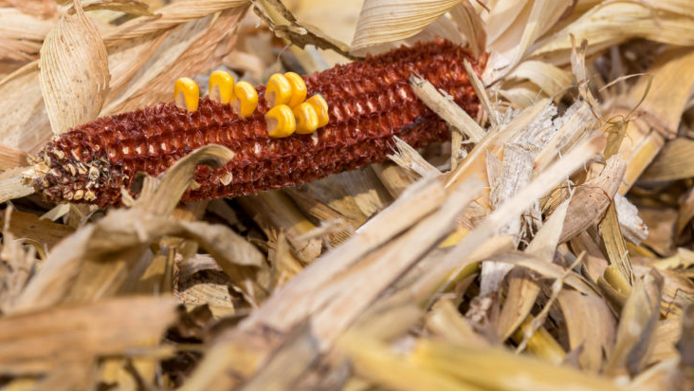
[request] What depth does the camera see the red corn cob at (261, 156) at? I need it in m.
[reply] ~0.385 m
[request] I'd like to know the width of the red corn cob at (261, 156). I need it in m.
[reply] ~0.030 m
[request] How long is the red corn cob at (261, 156) in actual size? I need it in m.
[reply] ~0.145 m
